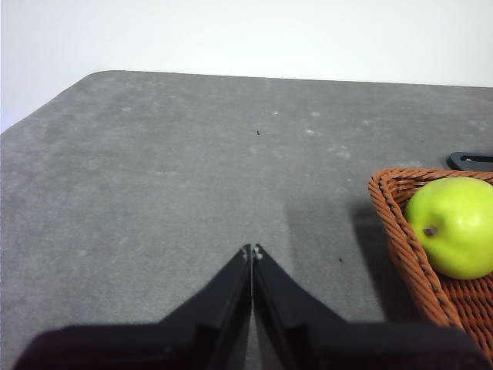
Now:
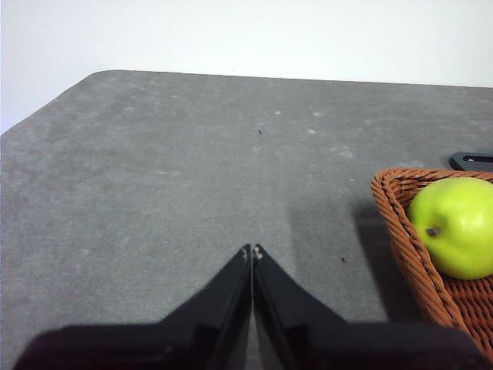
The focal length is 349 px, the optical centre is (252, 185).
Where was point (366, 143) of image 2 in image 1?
[364, 143]
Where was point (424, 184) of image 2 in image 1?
[422, 184]
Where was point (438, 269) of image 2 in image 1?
[435, 269]
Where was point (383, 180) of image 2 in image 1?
[380, 180]
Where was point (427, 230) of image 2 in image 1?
[424, 231]
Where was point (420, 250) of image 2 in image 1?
[417, 251]
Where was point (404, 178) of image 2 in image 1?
[401, 178]
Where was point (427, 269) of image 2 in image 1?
[424, 269]
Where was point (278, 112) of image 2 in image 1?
[276, 113]
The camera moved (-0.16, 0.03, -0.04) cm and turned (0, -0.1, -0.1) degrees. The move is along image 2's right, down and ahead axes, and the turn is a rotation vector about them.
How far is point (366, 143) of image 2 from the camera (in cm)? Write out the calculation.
In image 1: (364, 143)
Lens distortion: small
Without the rotation = (364, 143) rotated by (0, 0.1, 0.1) degrees = (365, 143)
Disparity in x = 365 - 366 = -1 px, too small to triangulate
Estimated depth ≈ 49.3 cm
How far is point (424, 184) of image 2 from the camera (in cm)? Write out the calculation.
In image 1: (422, 184)
Lens distortion: small
Without the rotation = (422, 184) rotated by (0, 0.1, 0.1) degrees = (423, 184)
Disparity in x = 423 - 424 = -1 px, too small to triangulate
Estimated depth ≈ 30.1 cm
